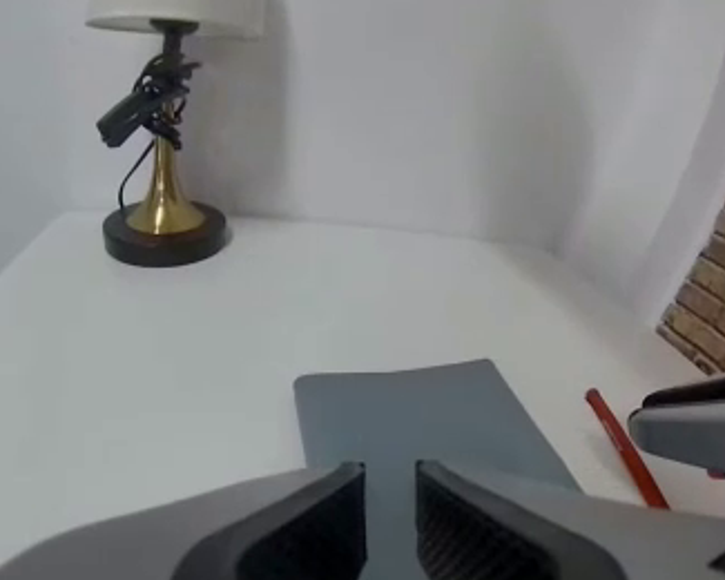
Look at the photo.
<question>Which lies at the greater depth: pixel <565, 228> or the grey notebook seen at <420, 416>?</question>
<answer>pixel <565, 228></answer>
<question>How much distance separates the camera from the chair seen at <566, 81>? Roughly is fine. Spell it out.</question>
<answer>not in the image</answer>
